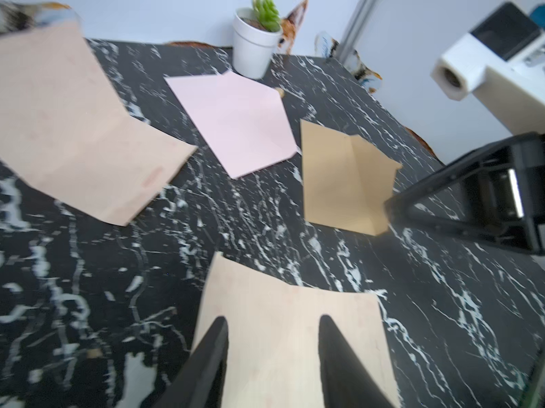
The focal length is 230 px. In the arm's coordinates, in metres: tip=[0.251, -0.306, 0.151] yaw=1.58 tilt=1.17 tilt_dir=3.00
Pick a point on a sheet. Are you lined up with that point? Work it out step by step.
Sheet: at (235, 108)
Spot straight below the gripper: (220, 363)
Gap right in the picture ≈ -0.029 m (measured parallel to the ground, though from here the point appears right of the landing spot)
Gap up in the picture ≈ 0.340 m
Picture right, in the arm's axes = (cos(yaw), sin(yaw)) = (cos(1.58), sin(1.58)) = (-0.009, 1.000)
Picture up, in the arm's axes = (-sin(yaw), cos(yaw)) = (-1.000, -0.009)
Move = gap right × picture right + gap up × picture up = -0.029 × (-0.009, 1.000) + 0.340 × (-1.000, -0.009) = (-0.340, -0.032) m
New position = tip + move = (0.251, -0.306) + (-0.340, -0.032) = (-0.089, -0.338) m
Length of the move = √((-0.340)² + (-0.032)²) = 0.342 m
Lined up (within 0.02 m)? 0.342 ≥ 0.02, so no
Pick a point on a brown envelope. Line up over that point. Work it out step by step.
Brown envelope: at (348, 172)
Spot straight below the gripper: (220, 363)
Gap right in the picture ≈ 0.178 m
Gap up in the picture ≈ 0.263 m
Picture right, in the arm's axes = (cos(yaw), sin(yaw)) = (cos(1.58), sin(1.58)) = (-0.009, 1.000)
Picture up, in the arm's axes = (-sin(yaw), cos(yaw)) = (-1.000, -0.009)
Move = gap right × picture right + gap up × picture up = 0.178 × (-0.009, 1.000) + 0.263 × (-1.000, -0.009) = (-0.265, 0.176) m
New position = tip + move = (0.251, -0.306) + (-0.265, 0.176) = (-0.014, -0.130) m
Length of the move = √((-0.265)² + 0.176²) = 0.318 m
Lined up before the move (within 0.02 m)? 0.318 ≥ 0.02, so no
